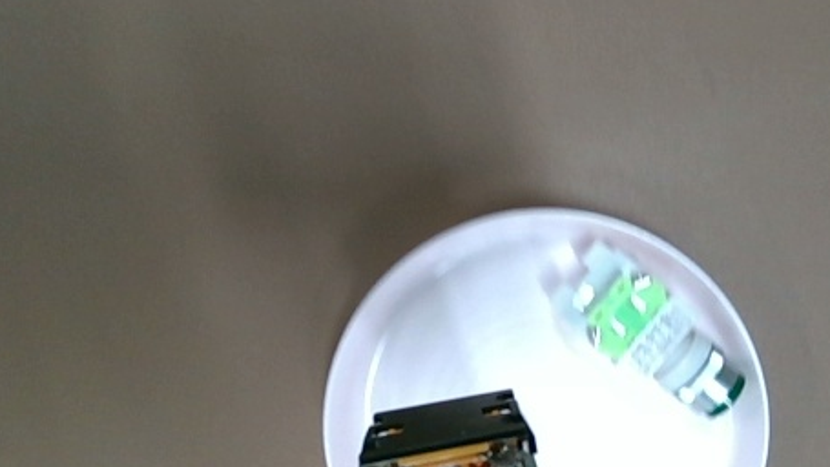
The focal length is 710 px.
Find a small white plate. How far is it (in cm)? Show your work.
Pixel: (460, 323)
Opposite edges: (348, 326), (766, 444)
Size in the image = √((766 - 348)² + (444 - 326)²) = 434 px
True size ≈ 17.9 cm
Depth = focal length · true size / size in the image = 710 · 17.9 / 434 = 29.3 cm
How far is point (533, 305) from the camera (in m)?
0.302
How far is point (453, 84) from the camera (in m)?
0.296
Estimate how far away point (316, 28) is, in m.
0.294
